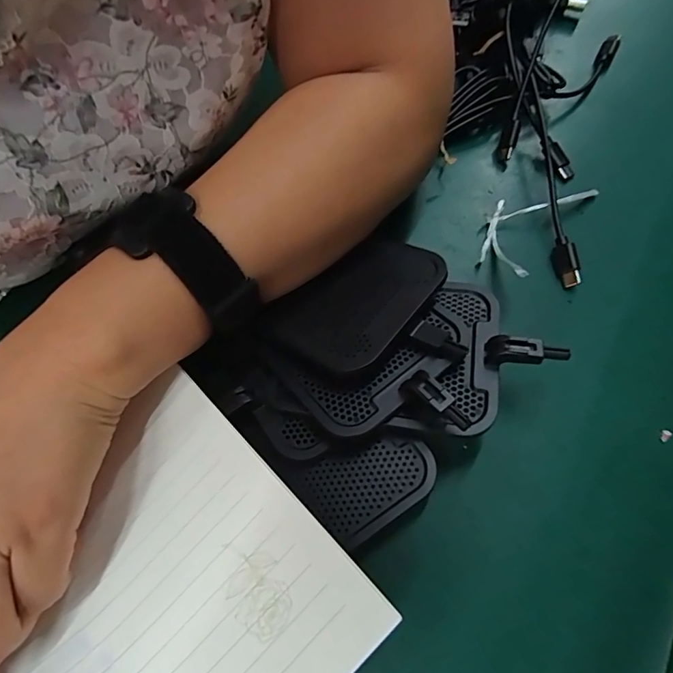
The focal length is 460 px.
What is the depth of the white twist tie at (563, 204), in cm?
25.5
